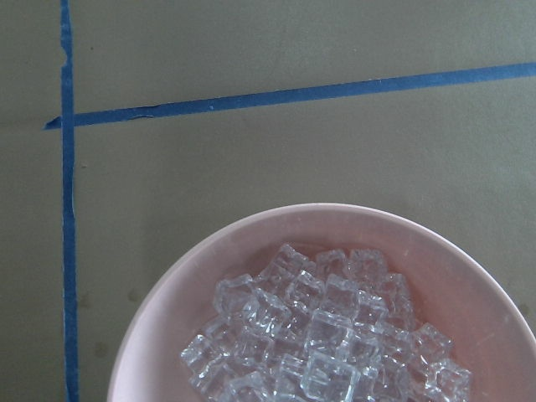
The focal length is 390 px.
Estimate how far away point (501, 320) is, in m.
0.18
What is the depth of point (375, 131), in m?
0.29
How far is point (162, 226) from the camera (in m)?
0.29
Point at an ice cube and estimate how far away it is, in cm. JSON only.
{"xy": [328, 380], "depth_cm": 21.7}
